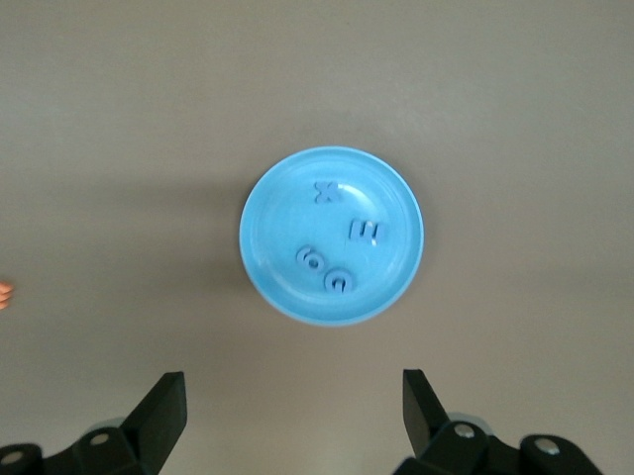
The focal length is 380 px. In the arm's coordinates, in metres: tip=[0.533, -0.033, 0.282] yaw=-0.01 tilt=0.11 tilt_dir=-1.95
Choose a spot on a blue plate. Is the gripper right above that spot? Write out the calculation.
Blue plate: at (333, 233)
Where the gripper would land: (316, 238)
Gap right in the picture ~ 0.019 m
Gap up in the picture ~ 0.006 m
Picture right, in the arm's axes = (cos(yaw), sin(yaw)) = (cos(-0.01), sin(-0.01)) = (1.000, -0.010)
Picture up, in the arm's axes = (-sin(yaw), cos(yaw)) = (0.010, 1.000)
Move = gap right * picture right + gap up * picture up = 0.019 * (1.000, -0.010) + 0.006 * (0.010, 1.000) = (0.019, 0.006) m
Target = tip + move = (0.533, -0.033) + (0.019, 0.006) = (0.552, -0.027) m
Distance to move = sqrt(0.019**2 + 0.006**2) = 0.01992 m
Lined up (within 0.02 m)? 0.01992 < 0.02, so yes
